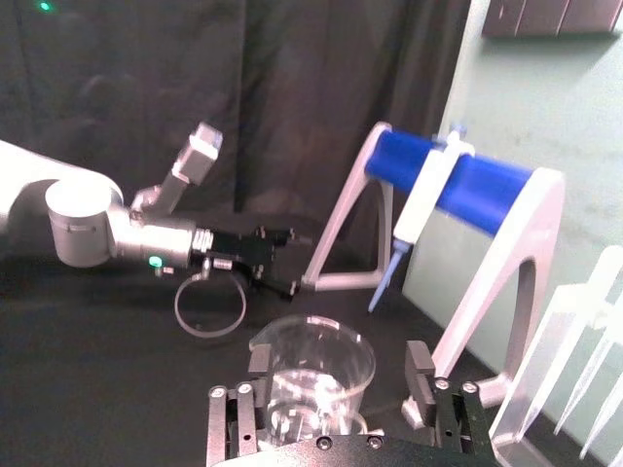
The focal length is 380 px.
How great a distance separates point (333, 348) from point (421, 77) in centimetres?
75.5

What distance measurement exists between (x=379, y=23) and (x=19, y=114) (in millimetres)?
730

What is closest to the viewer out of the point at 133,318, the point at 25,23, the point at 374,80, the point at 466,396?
the point at 466,396

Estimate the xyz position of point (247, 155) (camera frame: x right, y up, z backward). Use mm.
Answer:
(-143, 179, -868)

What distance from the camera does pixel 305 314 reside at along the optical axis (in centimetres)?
56.7

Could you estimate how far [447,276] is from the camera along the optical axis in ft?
3.14

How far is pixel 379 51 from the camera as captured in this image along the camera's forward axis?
0.85 metres

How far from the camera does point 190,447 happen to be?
337 millimetres

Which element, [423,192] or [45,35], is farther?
[45,35]

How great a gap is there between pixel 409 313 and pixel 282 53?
58.4 centimetres

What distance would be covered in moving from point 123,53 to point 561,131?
0.82 meters

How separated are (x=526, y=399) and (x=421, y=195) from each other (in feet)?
0.74

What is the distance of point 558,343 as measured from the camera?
0.33 m

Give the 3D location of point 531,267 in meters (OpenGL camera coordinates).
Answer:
(0.218, -0.032, -0.375)

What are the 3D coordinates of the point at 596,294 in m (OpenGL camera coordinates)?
(0.232, -0.049, -0.309)

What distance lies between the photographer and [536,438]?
0.41m

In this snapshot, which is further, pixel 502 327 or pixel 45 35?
pixel 502 327

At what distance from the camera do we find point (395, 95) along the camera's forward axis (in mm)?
892

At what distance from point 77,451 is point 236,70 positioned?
68.6 centimetres

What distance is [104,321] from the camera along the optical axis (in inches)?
18.46

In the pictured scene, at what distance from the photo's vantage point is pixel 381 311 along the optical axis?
0.61 meters

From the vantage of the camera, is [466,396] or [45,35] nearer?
[466,396]

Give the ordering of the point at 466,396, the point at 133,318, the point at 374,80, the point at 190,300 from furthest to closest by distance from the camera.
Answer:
the point at 374,80 > the point at 190,300 > the point at 133,318 > the point at 466,396
